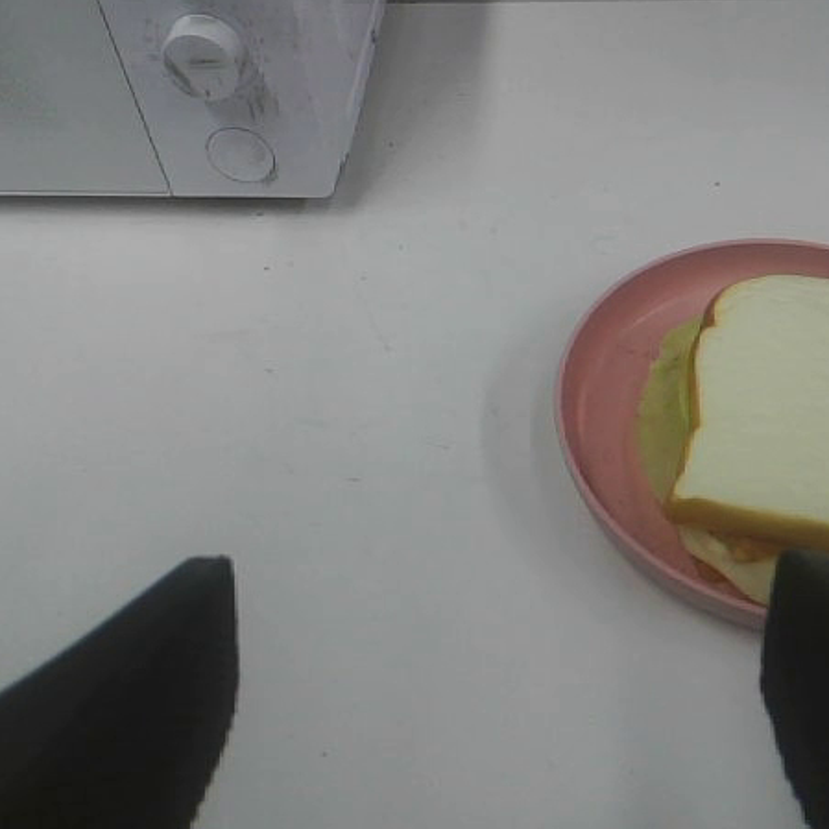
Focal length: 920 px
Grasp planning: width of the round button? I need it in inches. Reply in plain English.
Around 1.4 inches, I'd say.
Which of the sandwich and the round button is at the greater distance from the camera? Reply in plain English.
Farther: the round button
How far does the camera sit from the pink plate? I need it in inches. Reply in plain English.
It's about 17.4 inches away.
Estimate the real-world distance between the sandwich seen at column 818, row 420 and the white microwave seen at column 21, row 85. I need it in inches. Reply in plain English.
Looks like 16.5 inches.
